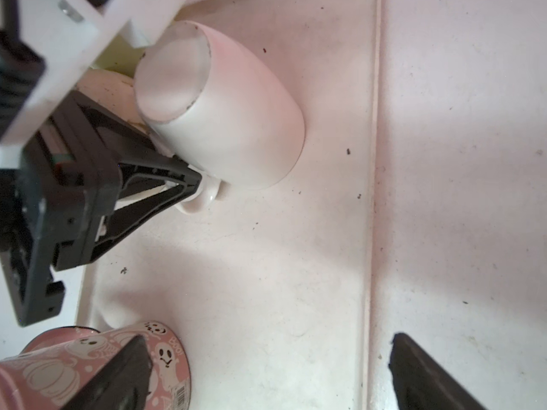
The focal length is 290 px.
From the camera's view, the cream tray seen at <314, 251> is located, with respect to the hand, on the right.
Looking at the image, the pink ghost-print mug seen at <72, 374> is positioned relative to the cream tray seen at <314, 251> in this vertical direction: down.
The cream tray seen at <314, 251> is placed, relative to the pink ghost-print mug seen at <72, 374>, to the right in this shot.
